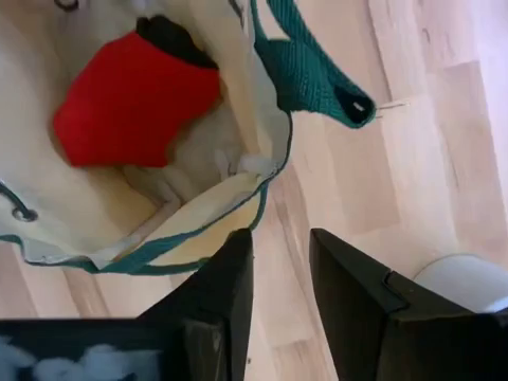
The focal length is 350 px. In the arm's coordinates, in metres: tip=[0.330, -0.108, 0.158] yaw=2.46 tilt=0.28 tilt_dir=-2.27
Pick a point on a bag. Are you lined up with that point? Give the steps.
Bag: pixel (131, 220)
Going straight down, the gripper lands at: (268, 195)
Error right in the picture: about -0.086 m
Error up in the picture: about -0.009 m
Picture right, in the arm's axes = (cos(yaw), sin(yaw)) = (cos(2.46), sin(2.46)) = (-0.777, 0.630)
Picture up, in the arm's axes = (-sin(yaw), cos(yaw)) = (-0.630, -0.777)
Move = error right * picture right + error up * picture up = -0.086 * (-0.777, 0.630) + (-0.009) * (-0.630, -0.777) = (0.072, -0.047) m
Goal = tip + move = (0.330, -0.108) + (0.072, -0.047) = (0.402, -0.155) m
Distance to move = sqrt(0.072^2 + (-0.047)^2) = 0.086 m
Lined up (within 0.02 m)? 0.086 >= 0.02, so no
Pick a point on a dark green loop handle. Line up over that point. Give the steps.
Dark green loop handle: pixel (314, 88)
Going straight down, the gripper lands at: (268, 195)
Error right in the picture: about 0.009 m
Error up in the picture: about 0.051 m
Picture right, in the arm's axes = (cos(yaw), sin(yaw)) = (cos(2.46), sin(2.46)) = (-0.777, 0.630)
Picture up, in the arm's axes = (-sin(yaw), cos(yaw)) = (-0.630, -0.777)
Move = error right * picture right + error up * picture up = 0.009 * (-0.777, 0.630) + 0.051 * (-0.630, -0.777) = (-0.039, -0.034) m
Goal = tip + move = (0.330, -0.108) + (-0.039, -0.034) = (0.291, -0.142) m
Distance to move = sqrt((-0.039)^2 + (-0.034)^2) = 0.052 m
Lined up before moving (within 0.02 m)? 0.052 >= 0.02, so no
